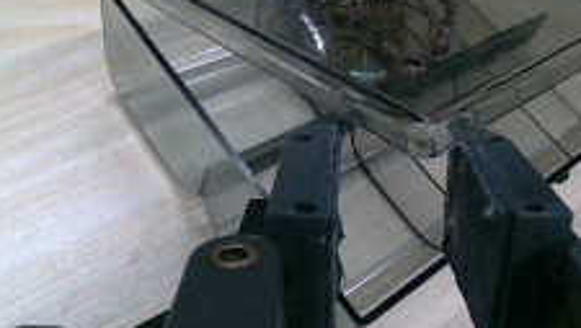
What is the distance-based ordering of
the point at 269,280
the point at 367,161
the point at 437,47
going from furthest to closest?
the point at 367,161, the point at 437,47, the point at 269,280

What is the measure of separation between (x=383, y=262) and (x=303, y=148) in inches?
3.88

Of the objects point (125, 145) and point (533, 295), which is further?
point (125, 145)

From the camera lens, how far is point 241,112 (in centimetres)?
20.9

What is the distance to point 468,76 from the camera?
0.116 metres

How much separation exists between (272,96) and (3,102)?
88 millimetres

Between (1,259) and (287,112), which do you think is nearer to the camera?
(1,259)

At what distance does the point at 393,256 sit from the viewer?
7.41 inches

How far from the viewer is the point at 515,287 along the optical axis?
77 millimetres

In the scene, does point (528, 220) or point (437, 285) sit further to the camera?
point (437, 285)

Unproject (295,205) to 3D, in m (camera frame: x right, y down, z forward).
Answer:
(0.001, 0.006, 0.083)

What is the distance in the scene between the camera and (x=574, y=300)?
0.068 metres

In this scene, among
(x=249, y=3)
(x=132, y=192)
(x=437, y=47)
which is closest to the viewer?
(x=437, y=47)

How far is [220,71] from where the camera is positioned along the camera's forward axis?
21.7 cm

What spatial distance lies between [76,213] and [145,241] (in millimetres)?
22

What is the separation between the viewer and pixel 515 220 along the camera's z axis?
0.242 feet

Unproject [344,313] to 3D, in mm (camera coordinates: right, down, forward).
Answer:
(12, 33, 122)

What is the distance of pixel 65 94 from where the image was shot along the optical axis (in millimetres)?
198

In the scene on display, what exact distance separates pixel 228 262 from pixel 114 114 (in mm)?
136

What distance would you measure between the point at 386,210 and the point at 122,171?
89 millimetres

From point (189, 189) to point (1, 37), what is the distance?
0.087 metres

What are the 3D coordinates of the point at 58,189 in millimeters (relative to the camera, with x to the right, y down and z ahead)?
(-69, 8, 179)

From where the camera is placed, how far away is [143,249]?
174 millimetres
